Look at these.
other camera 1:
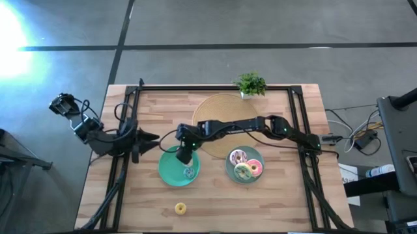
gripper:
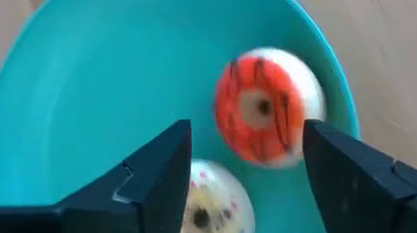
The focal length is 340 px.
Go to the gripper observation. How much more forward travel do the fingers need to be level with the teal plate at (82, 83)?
about 3.2 inches
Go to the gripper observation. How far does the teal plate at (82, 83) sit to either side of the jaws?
left: 3.6 inches
